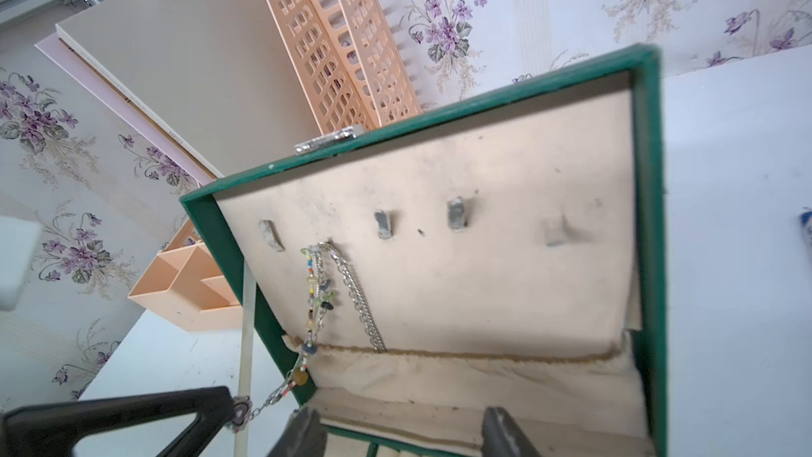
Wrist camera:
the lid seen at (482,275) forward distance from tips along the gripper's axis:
8cm
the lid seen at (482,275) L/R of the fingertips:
Right
